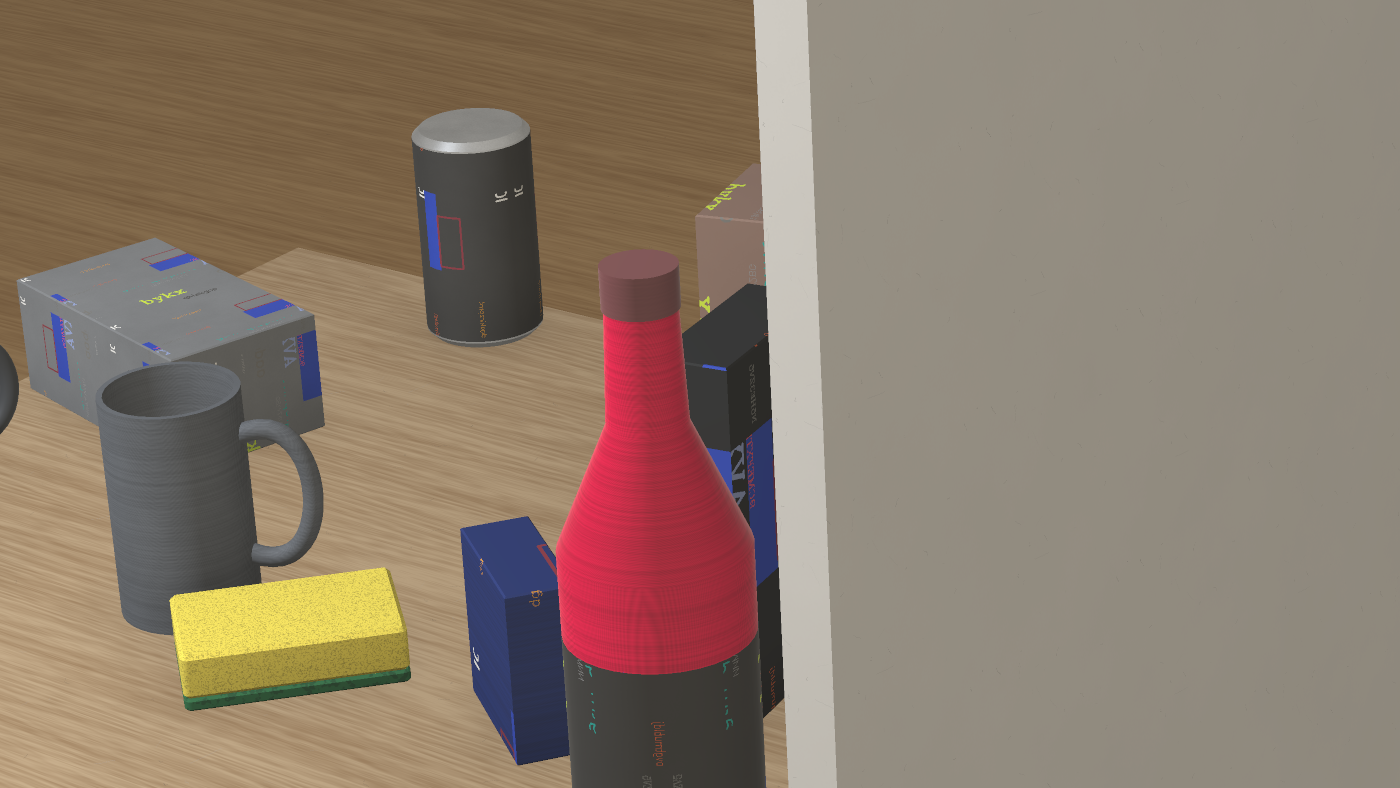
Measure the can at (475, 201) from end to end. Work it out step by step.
Actual size: about 13.4 cm
Endpoints: (469, 108), (486, 346)
Size in pixels = sqrt((486 - 469)^2 + (346 - 108)^2) = 239 px
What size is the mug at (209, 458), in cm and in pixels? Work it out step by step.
Actual size: about 11.0 cm
Endpoints: (198, 362), (226, 587)
Size in pixels = sqrt((226 - 198)^2 + (587 - 362)^2) = 227 px
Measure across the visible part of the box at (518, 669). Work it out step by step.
Actual size: about 11.2 cm
Endpoints: (506, 520), (526, 763)
Size in pixels = sqrt((526 - 506)^2 + (763 - 520)^2) = 244 px
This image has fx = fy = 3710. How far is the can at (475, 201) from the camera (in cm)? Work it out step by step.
Depth = focal length * actual size / size in pixels = 3710 * 13.4 / 239 = 208.0 cm
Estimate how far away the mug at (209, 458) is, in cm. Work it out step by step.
Depth = focal length * actual size / size in pixels = 3710 * 11.0 / 227 = 179.8 cm
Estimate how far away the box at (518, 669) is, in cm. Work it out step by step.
Depth = focal length * actual size / size in pixels = 3710 * 11.2 / 244 = 170.3 cm
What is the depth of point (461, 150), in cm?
203.7
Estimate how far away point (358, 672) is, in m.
1.71
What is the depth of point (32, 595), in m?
1.82
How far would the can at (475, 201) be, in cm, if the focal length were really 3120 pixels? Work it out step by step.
Depth = focal length * actual size / size in pixels = 3120 * 13.4 / 239 = 174.9 cm
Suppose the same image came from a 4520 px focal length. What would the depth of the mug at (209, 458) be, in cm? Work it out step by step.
Depth = focal length * actual size / size in pixels = 4520 * 11.0 / 227 = 219.0 cm
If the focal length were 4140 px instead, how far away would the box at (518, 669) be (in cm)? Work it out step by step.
Depth = focal length * actual size / size in pixels = 4140 * 11.2 / 244 = 190.0 cm
